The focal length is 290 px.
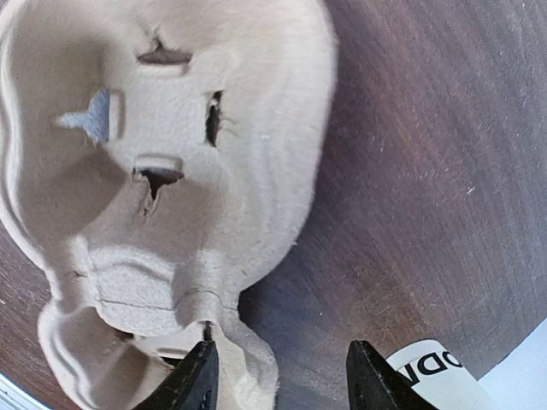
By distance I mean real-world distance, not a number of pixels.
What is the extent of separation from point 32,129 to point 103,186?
3.9 cm

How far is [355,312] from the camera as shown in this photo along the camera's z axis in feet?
0.501

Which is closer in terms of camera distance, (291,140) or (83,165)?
(291,140)

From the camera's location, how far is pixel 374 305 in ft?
0.502

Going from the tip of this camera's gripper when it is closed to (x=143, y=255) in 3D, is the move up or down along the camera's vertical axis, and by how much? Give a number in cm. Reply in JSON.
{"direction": "up", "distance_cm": 3.8}

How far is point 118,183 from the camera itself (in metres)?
0.108

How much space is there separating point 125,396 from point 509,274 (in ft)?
0.866

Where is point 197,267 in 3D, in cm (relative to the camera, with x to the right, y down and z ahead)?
(-2.6, 2.1, 8.9)

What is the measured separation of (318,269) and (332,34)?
4.19 inches

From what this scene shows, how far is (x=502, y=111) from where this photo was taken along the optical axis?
121mm

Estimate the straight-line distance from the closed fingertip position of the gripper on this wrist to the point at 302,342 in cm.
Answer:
7.1

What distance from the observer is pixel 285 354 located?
159mm

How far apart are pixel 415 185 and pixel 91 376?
178mm

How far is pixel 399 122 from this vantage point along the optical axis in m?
0.117

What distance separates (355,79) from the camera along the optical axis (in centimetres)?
10.9

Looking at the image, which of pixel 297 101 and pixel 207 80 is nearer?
pixel 297 101

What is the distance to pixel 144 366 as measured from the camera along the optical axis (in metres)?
0.123

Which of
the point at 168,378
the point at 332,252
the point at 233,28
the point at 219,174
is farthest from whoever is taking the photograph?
the point at 332,252

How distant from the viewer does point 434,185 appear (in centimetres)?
13.1

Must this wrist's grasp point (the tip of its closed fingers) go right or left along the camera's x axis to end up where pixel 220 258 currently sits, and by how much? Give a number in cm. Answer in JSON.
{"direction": "left", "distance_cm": 2.0}

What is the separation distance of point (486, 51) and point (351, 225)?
117 mm

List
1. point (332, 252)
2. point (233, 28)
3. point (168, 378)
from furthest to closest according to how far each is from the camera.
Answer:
point (332, 252) > point (233, 28) > point (168, 378)

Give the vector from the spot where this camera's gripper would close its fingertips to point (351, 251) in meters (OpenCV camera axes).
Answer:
(0.034, -0.031, 0.045)

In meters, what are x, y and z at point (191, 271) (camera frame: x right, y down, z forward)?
(-0.027, 0.022, 0.088)

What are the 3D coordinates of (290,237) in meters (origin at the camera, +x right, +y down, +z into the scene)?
(0.004, 0.010, 0.083)

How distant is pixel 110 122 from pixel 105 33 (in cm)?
3.7

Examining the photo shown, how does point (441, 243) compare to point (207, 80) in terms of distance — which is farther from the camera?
point (441, 243)
